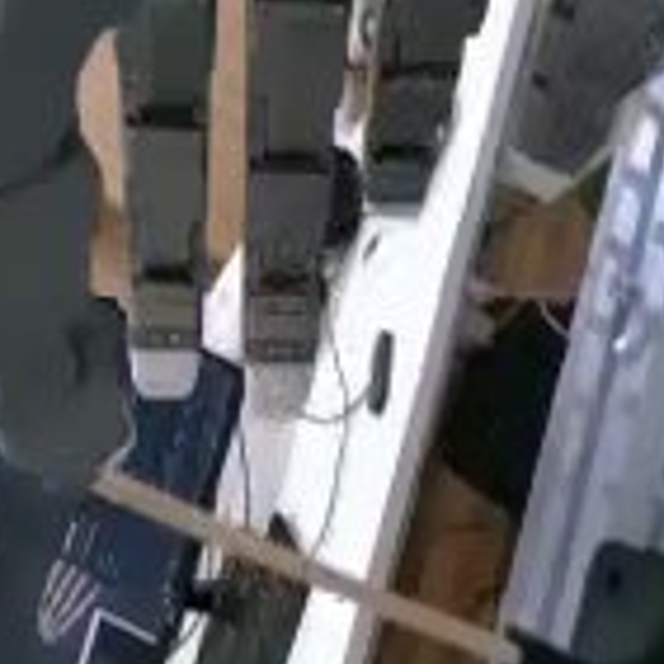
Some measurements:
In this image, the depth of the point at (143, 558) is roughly 0.858 meters.
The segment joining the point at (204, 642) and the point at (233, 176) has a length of 1.802 meters.
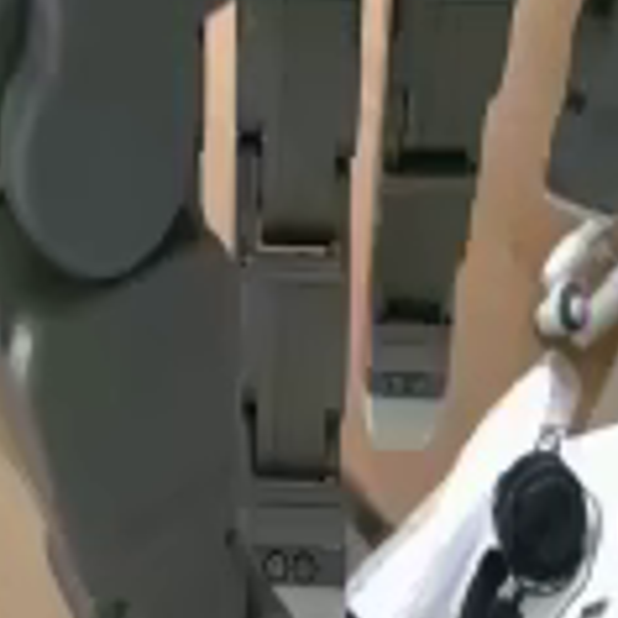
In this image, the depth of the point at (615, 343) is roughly 2.695 meters.
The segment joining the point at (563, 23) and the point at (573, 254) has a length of 0.935 meters.
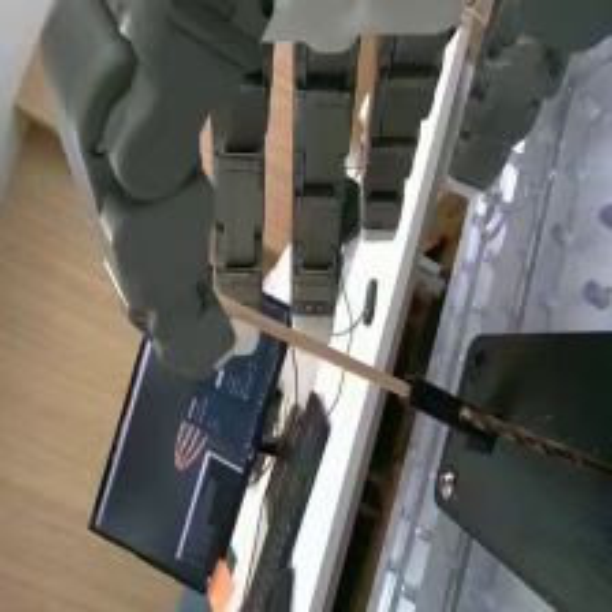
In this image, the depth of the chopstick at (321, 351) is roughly 0.159 meters.
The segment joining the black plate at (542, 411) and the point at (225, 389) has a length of 0.797 meters.
